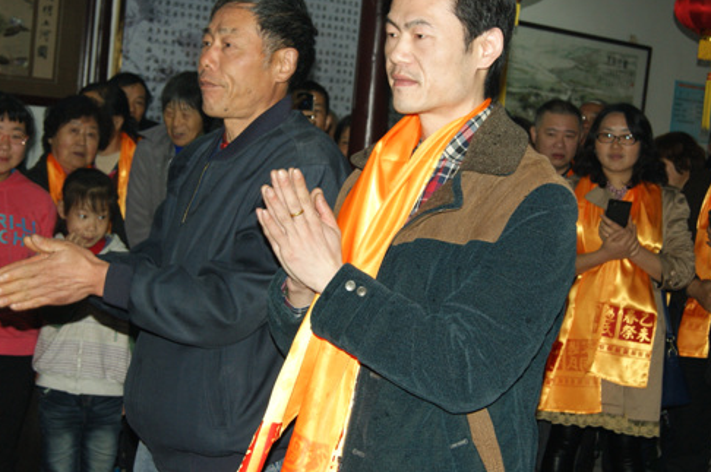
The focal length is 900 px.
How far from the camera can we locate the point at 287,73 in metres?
1.88

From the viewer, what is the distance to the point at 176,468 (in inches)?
67.7

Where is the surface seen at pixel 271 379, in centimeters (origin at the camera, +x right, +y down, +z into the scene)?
(-16, 27, 170)

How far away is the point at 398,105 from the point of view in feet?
4.48

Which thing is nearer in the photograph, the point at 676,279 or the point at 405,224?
the point at 405,224

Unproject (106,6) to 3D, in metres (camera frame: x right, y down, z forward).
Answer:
(-1.40, -1.29, 5.02)

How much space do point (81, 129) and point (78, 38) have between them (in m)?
1.73

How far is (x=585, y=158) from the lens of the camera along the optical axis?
3366 mm

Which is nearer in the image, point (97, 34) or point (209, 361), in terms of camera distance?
point (209, 361)

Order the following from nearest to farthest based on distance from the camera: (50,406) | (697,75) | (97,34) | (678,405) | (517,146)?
1. (517,146)
2. (50,406)
3. (678,405)
4. (97,34)
5. (697,75)

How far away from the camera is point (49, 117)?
355cm

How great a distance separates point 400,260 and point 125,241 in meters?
1.99

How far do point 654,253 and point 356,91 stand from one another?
75.3 inches

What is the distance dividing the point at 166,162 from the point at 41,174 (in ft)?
1.64

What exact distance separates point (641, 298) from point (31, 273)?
2300 mm

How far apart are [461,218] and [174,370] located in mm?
722

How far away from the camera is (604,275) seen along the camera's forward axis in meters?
3.24

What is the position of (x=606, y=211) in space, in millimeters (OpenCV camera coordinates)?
(868, -86, 3098)

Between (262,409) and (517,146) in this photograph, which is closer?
(517,146)

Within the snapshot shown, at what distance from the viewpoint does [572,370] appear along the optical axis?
10.5 ft

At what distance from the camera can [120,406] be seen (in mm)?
2844

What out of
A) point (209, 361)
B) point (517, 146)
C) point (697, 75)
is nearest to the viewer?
point (517, 146)

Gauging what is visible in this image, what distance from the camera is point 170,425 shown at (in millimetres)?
1669
